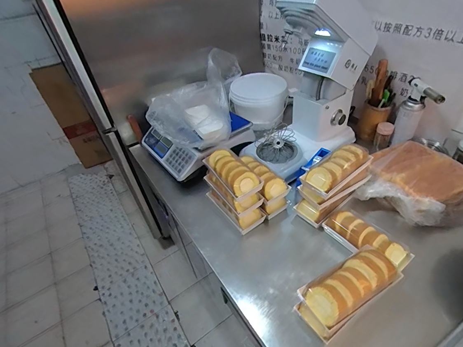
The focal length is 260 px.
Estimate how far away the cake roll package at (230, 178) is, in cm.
70.4
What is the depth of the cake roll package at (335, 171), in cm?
67.3
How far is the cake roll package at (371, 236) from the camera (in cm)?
62.9
